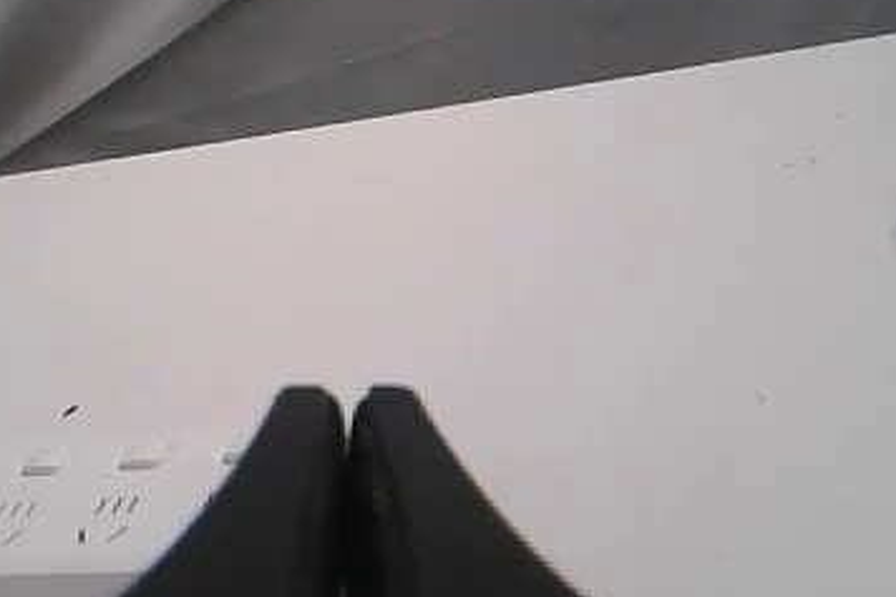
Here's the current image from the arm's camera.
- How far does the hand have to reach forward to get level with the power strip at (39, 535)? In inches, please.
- 10.1 inches
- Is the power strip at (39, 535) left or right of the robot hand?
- left
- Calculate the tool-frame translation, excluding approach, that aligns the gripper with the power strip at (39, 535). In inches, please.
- left by 3.8 inches, down by 7.2 inches
